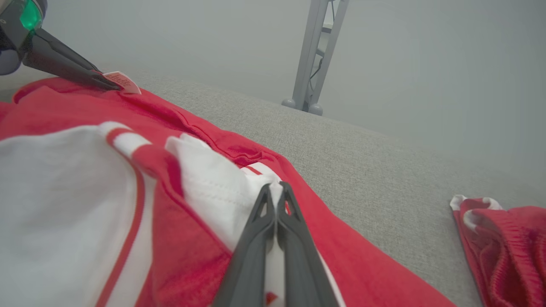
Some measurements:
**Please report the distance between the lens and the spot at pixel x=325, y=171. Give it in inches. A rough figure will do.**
8 inches

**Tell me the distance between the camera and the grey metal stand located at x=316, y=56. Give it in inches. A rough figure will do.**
19 inches

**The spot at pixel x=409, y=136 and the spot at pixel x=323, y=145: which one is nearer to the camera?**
the spot at pixel x=323, y=145

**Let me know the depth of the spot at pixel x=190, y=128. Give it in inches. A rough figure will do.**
7 inches

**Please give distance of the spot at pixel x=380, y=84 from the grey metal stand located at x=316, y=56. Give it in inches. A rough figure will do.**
6 inches

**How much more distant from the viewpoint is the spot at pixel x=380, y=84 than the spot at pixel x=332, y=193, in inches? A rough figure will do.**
12 inches

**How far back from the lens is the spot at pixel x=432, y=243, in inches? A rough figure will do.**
6 inches

